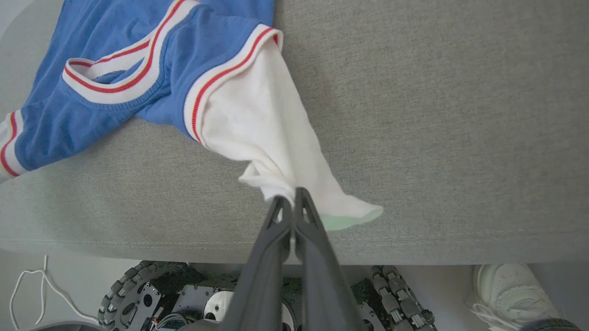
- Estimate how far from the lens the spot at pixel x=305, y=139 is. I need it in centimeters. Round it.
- 13 centimeters
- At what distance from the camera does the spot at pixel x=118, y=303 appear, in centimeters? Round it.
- 42 centimeters
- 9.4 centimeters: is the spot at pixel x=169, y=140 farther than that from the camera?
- yes
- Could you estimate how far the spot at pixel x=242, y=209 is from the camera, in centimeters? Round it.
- 20 centimeters
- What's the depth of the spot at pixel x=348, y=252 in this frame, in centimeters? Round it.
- 18 centimeters
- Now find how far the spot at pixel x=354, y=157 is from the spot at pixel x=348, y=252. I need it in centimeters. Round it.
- 8 centimeters
